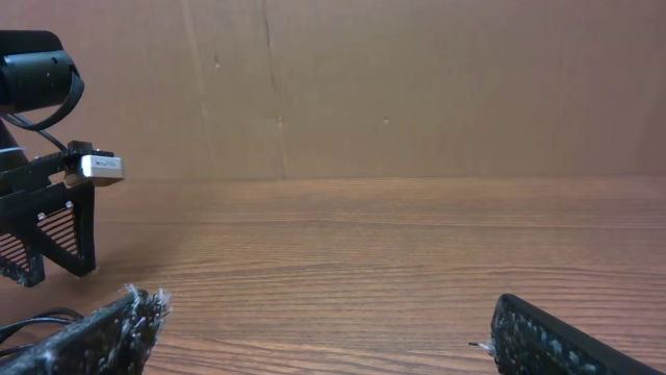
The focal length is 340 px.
Give me the direct distance from the spot at (83,186) to the spot at (228,157).
A) 15 in
B) 23 in
Answer: A)
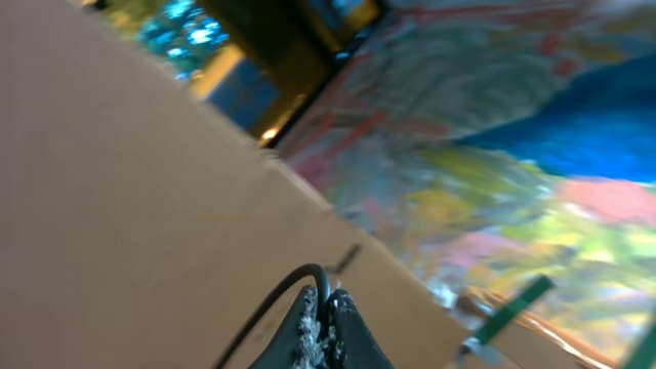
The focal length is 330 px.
Give me the direct distance from the spot at (59,339) to the spot at (149,187).
A) 2 in
B) 4 in
C) 1 in
D) 8 in
Answer: D)
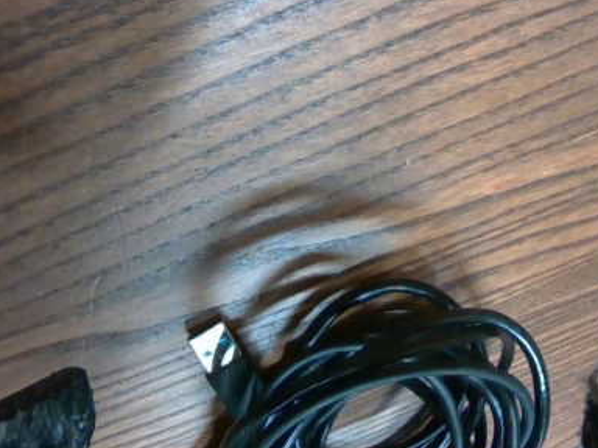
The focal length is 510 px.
Give me the direct distance from the spot at (158,119) to the spot at (394,259).
A) 3 in
B) 2 in
C) 1 in
D) 6 in
Answer: A)
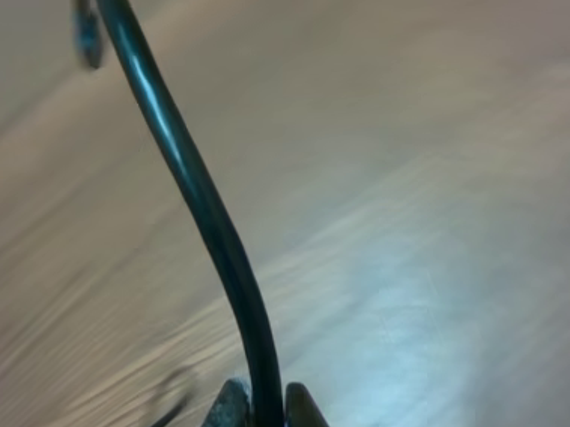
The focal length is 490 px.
Give me the direct distance from the spot at (439,281) to the spot at (45,400).
A) 23 in
B) 16 in
Answer: B)
